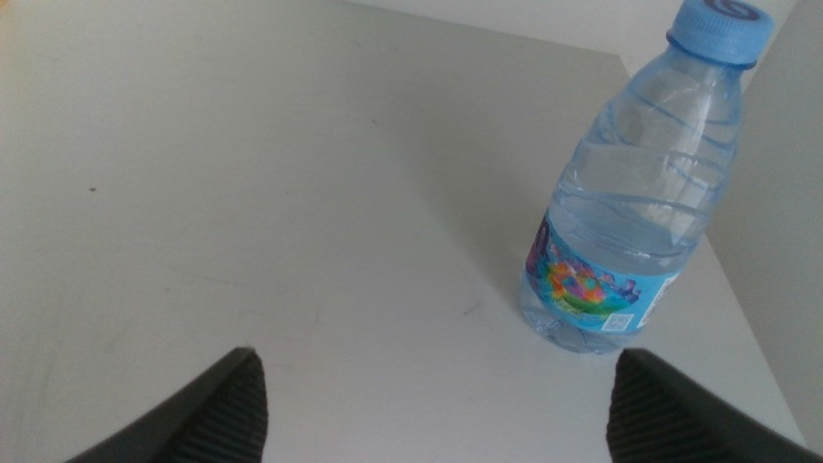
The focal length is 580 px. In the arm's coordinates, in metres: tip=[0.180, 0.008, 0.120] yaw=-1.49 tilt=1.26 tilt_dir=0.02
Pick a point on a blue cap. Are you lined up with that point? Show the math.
Blue cap: at (722, 30)
Spot straight below the gripper: below the picture
Error right in the picture ≈ 0.091 m
Error up in the picture ≈ 0.122 m
Picture right, in the arm's axes = (cos(yaw), sin(yaw)) = (cos(-1.49), sin(-1.49)) = (0.081, -0.997)
Picture up, in the arm's axes = (-sin(yaw), cos(yaw)) = (0.997, 0.081)
Move = error right × picture right + error up × picture up = 0.091 × (0.081, -0.997) + 0.122 × (0.997, 0.081) = (0.129, -0.081) m
Goal = tip + move = (0.180, 0.008) + (0.129, -0.081) = (0.309, -0.073) m
Distance to move = √(0.129² + (-0.081)²) = 0.152 m
Lined up (within 0.02 m)? 0.152 ≥ 0.02, so no
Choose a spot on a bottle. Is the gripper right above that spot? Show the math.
Bottle: at (644, 178)
Spot straight below the gripper: below the picture
Error right in the picture ≈ 0.088 m
Error up in the picture ≈ 0.118 m
Picture right, in the arm's axes = (cos(yaw), sin(yaw)) = (cos(-1.49), sin(-1.49)) = (0.081, -0.997)
Picture up, in the arm's axes = (-sin(yaw), cos(yaw)) = (0.997, 0.081)
Move = error right × picture right + error up × picture up = 0.088 × (0.081, -0.997) + 0.118 × (0.997, 0.081) = (0.125, -0.078) m
Goal = tip + move = (0.180, 0.008) + (0.125, -0.078) = (0.305, -0.070) m
Distance to move = √(0.125² + (-0.078)²) = 0.147 m
Lined up (within 0.02 m)? 0.147 ≥ 0.02, so no
